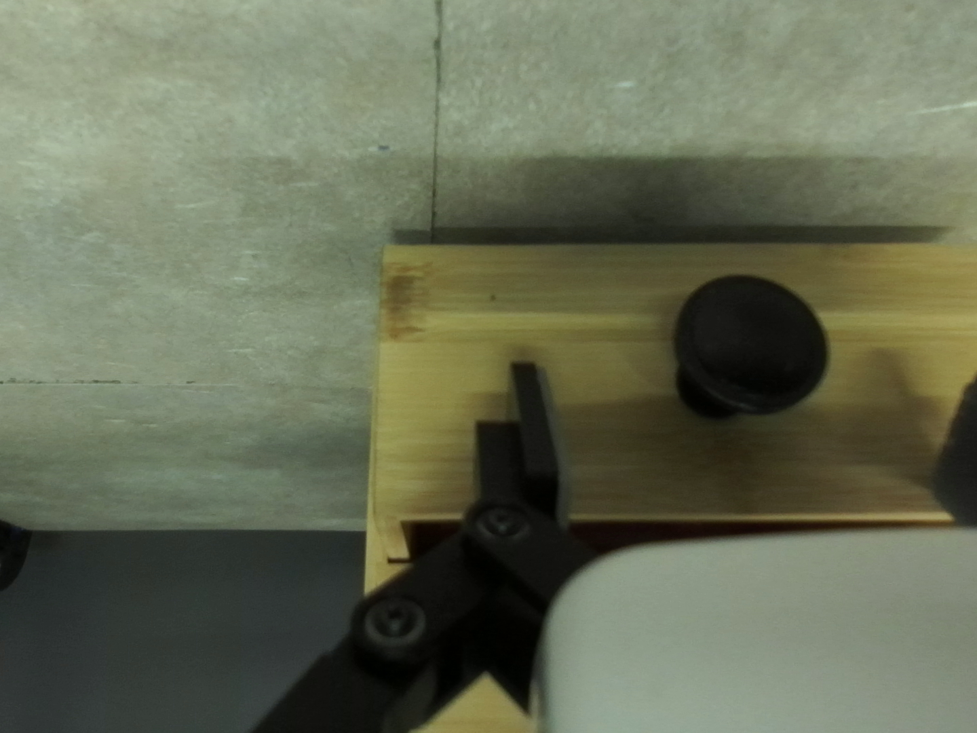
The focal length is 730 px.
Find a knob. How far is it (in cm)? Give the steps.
Pixel: (756, 340)
Opposite edges: (674, 349), (826, 340)
Apparent size = √((826 - 674)² + (349 - 340)²) = 152 px
Real size ≈ 3.2 cm
Depth = focal length × real size / apparent size = 730 × 3.2 / 152 = 15.4 cm
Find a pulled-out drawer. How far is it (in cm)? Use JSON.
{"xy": [604, 300], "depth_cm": 17.6}
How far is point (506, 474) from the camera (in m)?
0.12
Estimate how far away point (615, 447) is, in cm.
16.3
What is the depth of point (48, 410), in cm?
32.4
